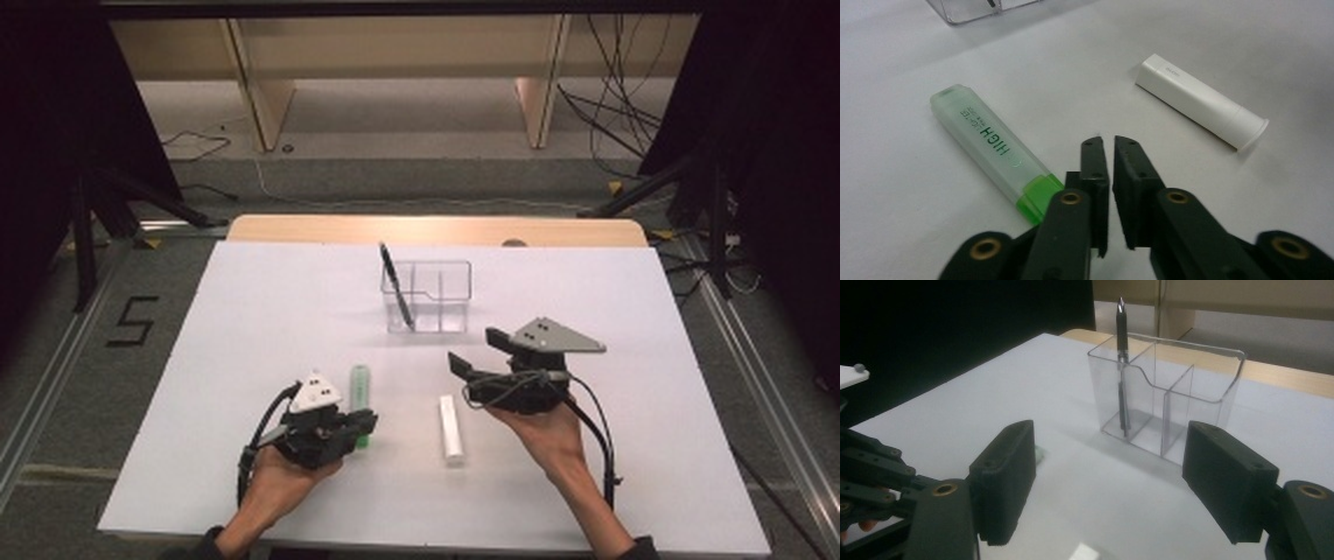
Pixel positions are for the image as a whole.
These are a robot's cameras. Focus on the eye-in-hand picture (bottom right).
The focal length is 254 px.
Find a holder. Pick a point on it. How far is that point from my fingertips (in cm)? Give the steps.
Where the fingertips would meet: pixel (1106, 434), depth ≈ 11.2 cm
Holder: pixel (1166, 397), depth ≈ 20.9 cm
Ahead = object depth - fingertip depth = 20.9 - 11.2 = 9.7 cm
Right of the fingertips ≈ 5.6 cm
Down from the fingertips ≈ -2.5 cm
Total distance = √(ahead² + right² + down²) = √(9.7² + 5.6² + (-2.5)²) = 11.5 cm
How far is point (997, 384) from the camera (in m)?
0.436
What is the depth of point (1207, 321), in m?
2.194
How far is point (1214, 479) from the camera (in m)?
0.082
